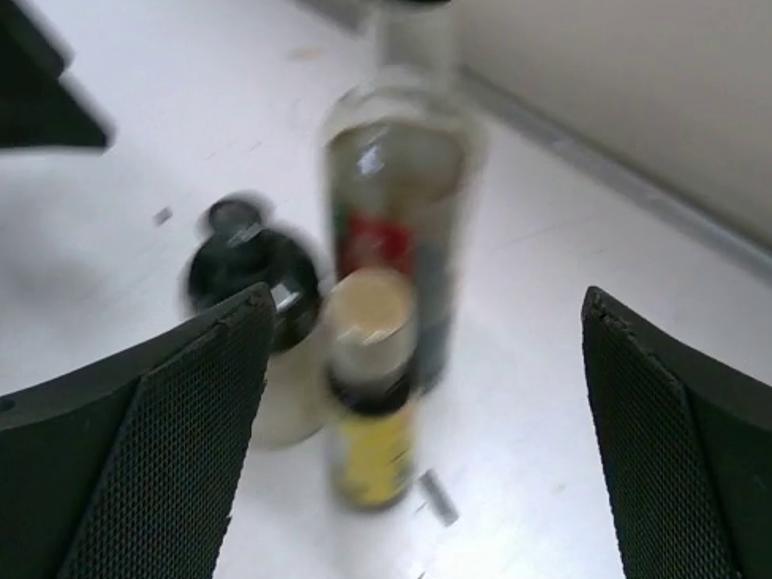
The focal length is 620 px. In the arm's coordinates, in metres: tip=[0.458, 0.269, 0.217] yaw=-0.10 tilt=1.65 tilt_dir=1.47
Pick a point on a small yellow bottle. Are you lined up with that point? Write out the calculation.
Small yellow bottle: pixel (372, 306)
Going straight down, the gripper lands at: (399, 553)
Offset right in the image ≈ -0.015 m
Offset up in the image ≈ 0.033 m
Image right, in the arm's axes = (cos(yaw), sin(yaw)) = (cos(-0.10), sin(-0.10)) = (0.995, -0.100)
Image up, in the arm's axes = (-sin(yaw), cos(yaw)) = (0.100, 0.995)
Move = offset right · image right + offset up · image up = -0.015 · (0.995, -0.100) + 0.033 · (0.100, 0.995) = (-0.012, 0.034) m
Target = tip + move = (0.458, 0.269) + (-0.012, 0.034) = (0.446, 0.303) m
Distance to move = √((-0.012)² + 0.034²) = 0.036 m
Lined up (within 0.02 m)? 0.036 ≥ 0.02, so no
